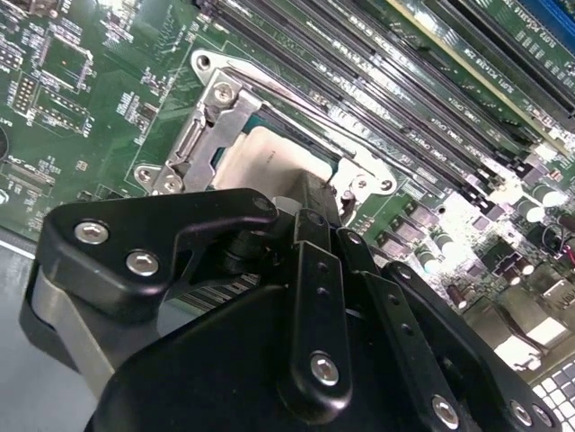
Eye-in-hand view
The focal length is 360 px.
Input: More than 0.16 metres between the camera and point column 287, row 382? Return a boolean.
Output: false
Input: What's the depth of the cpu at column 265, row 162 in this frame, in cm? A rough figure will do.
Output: 15 centimetres
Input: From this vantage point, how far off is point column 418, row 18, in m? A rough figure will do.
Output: 0.13 metres
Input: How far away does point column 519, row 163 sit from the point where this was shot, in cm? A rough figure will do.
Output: 15 centimetres
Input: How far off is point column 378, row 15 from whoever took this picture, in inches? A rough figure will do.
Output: 5 inches
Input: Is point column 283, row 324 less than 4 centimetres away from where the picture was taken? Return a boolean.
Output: false
